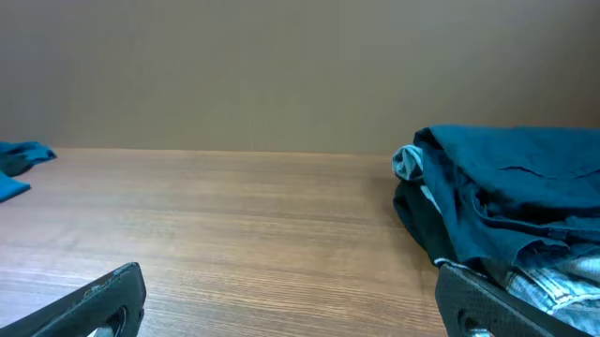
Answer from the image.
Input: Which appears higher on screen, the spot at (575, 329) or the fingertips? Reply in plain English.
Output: In the photo, the fingertips appear higher than the spot at (575, 329).
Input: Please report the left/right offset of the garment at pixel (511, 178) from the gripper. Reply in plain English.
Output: Taken left-right from the claw, the garment at pixel (511, 178) is located 22cm right.
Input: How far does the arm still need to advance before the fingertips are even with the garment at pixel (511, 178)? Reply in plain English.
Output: In the gripper's forward direction, the gap from the tips to the garment at pixel (511, 178) measures 20cm.
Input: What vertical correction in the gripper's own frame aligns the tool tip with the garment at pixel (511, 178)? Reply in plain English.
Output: For the arm to point straight at the garment at pixel (511, 178), its up/down shift in the end effector's frame is 7cm down.
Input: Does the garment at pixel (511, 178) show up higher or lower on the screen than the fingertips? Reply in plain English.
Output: The garment at pixel (511, 178) is higher in the picture.
